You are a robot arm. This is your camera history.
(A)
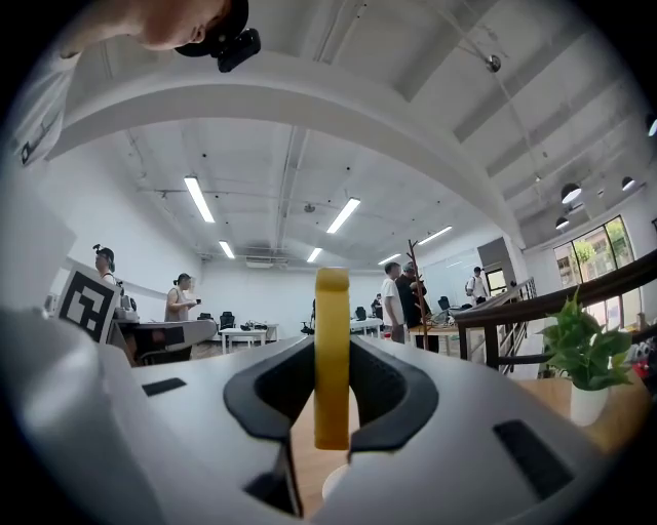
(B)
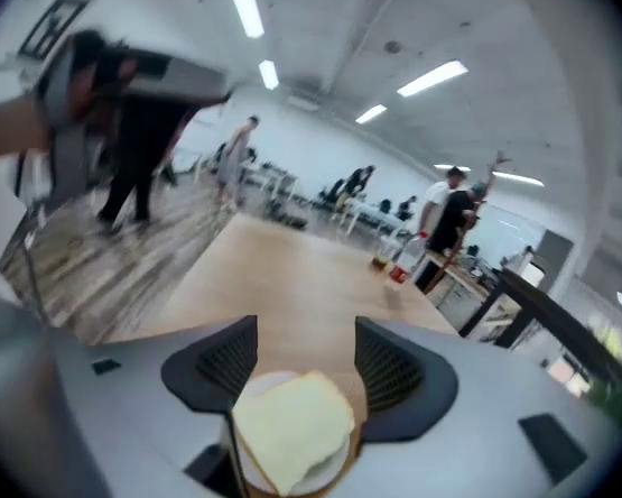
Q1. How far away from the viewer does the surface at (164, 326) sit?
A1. 0.7ft

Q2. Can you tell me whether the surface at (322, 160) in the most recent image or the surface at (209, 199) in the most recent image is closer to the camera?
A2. The surface at (209, 199) in the most recent image

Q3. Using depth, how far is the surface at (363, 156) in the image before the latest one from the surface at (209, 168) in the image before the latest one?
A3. 9.6ft

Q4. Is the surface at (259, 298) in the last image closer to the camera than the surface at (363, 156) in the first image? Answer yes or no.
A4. Yes

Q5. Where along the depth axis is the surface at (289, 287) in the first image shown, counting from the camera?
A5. 20.4ft

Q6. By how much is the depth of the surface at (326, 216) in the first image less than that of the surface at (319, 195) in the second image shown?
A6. 5.4ft

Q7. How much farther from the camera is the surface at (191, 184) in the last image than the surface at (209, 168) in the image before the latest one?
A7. 3.6ft

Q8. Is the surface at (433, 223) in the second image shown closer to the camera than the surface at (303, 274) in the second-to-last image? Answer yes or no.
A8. Yes

